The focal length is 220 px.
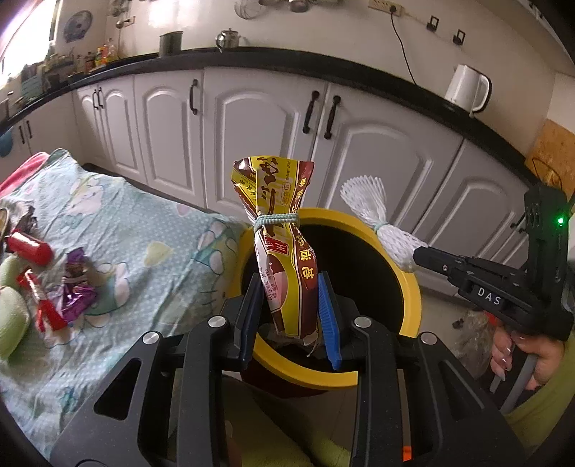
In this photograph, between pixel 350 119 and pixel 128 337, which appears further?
pixel 350 119

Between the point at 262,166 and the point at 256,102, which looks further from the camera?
the point at 256,102

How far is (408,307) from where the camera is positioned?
10.48 inches

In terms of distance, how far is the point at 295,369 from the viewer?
188mm

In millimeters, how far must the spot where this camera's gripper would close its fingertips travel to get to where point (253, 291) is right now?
32

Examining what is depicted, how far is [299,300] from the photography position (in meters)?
0.110

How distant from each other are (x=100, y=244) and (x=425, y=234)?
0.831 metres

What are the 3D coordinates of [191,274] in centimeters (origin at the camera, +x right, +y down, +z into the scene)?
(-9.1, 4.4, 19.2)

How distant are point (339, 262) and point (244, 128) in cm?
50.4

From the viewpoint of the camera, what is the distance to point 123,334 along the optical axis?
0.132 m

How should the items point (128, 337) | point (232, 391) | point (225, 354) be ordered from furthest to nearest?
point (232, 391), point (128, 337), point (225, 354)

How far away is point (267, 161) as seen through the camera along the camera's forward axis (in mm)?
140

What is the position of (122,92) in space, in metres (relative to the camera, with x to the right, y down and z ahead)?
(-0.755, -0.626, 0.651)

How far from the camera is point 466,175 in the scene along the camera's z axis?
1.557 feet

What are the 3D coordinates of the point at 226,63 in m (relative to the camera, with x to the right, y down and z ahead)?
(-0.177, -0.482, 0.496)

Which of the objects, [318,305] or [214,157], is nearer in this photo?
[318,305]

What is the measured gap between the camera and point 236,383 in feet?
0.846

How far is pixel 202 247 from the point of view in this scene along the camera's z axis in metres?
0.220

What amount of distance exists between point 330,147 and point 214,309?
1.774 ft

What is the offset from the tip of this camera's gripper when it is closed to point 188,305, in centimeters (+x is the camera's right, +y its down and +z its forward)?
(-8.6, 3.2, 4.1)

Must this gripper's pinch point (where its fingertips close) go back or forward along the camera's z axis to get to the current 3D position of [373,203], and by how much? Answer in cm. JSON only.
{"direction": "forward", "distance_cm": 12.9}

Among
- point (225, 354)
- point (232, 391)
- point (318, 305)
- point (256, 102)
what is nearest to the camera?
point (225, 354)

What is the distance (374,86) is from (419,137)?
180 millimetres

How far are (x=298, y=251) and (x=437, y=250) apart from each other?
0.147 meters

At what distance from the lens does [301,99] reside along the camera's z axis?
20.75 inches

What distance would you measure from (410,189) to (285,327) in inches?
24.45

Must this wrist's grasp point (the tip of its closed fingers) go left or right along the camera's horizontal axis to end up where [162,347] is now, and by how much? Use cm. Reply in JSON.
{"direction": "left", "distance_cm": 4.4}
